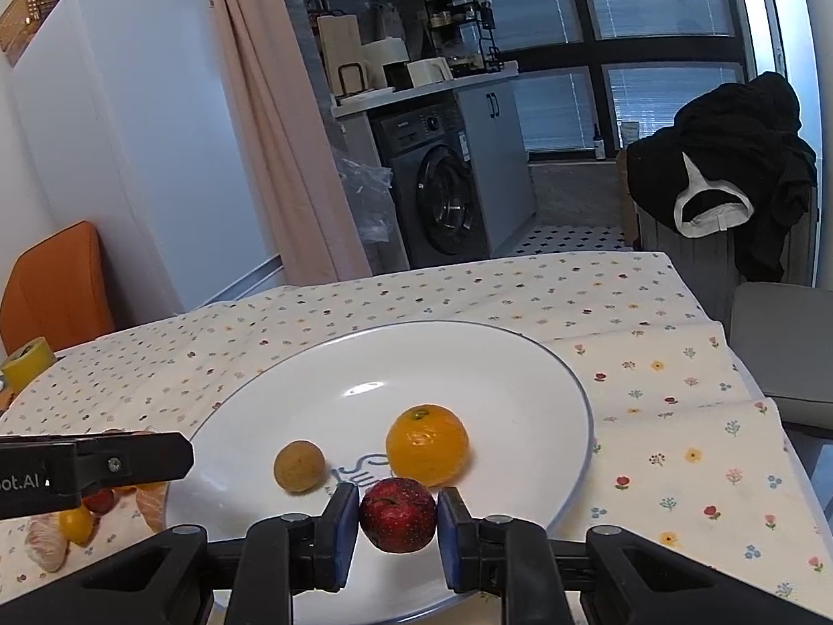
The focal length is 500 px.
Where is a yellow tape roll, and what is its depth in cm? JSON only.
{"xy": [34, 359], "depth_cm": 51.9}
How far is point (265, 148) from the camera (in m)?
1.132
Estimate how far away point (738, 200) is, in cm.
79.1
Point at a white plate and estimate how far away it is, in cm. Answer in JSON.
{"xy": [339, 395], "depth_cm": 30.2}
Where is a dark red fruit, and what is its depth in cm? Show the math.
Pixel: (399, 519)
Edges: (397, 477), (397, 552)
Size in the image = 552 - 477 = 75 px
True size ~ 2.0 cm
Distance from the camera = focal length * true size / size in the image = 500 * 2.0 / 75 = 13.3 cm
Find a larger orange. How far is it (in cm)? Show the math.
Pixel: (428, 437)
Edges: (389, 430), (467, 458)
Size in the image = sqrt((467 - 389)**2 + (458 - 430)**2) = 83 px
True size ~ 3.8 cm
Distance from the camera = focal length * true size / size in the image = 500 * 3.8 / 83 = 22.9 cm
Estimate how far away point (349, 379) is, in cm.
30.6
